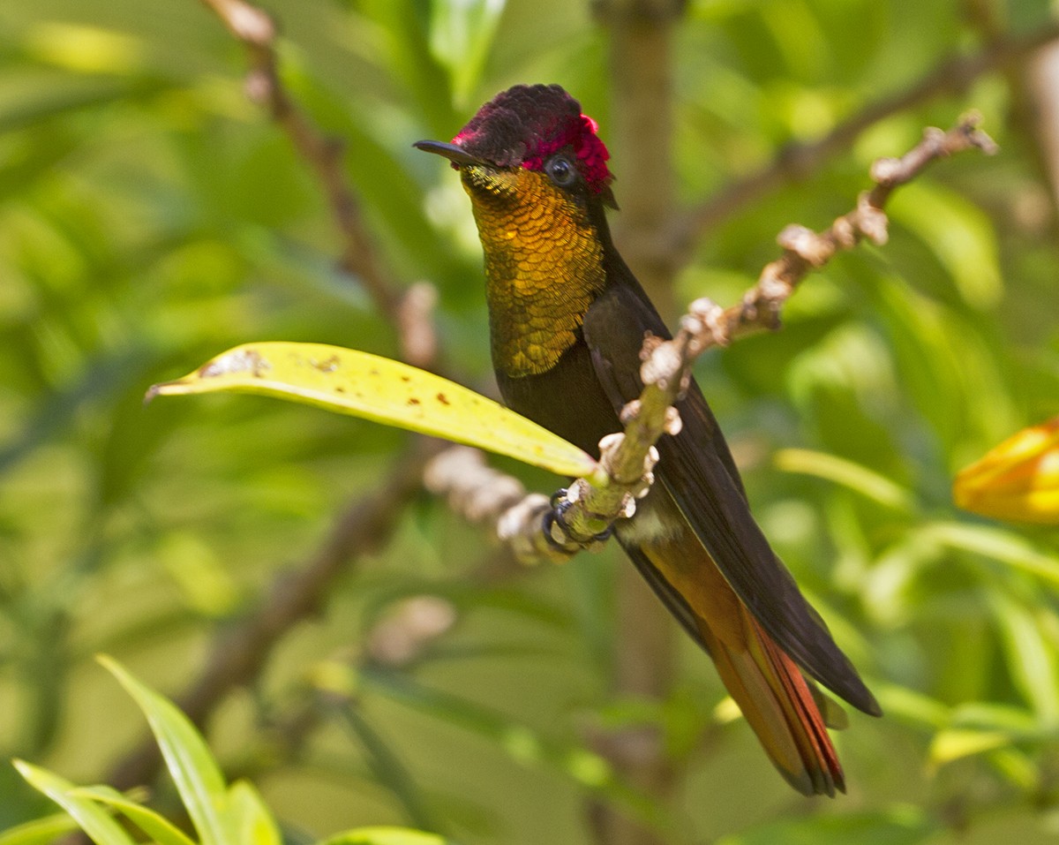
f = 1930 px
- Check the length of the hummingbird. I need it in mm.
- 89 mm
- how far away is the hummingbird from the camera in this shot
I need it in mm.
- 235 mm
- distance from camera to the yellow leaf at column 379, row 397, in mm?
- 170 mm
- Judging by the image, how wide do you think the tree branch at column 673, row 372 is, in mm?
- 5 mm
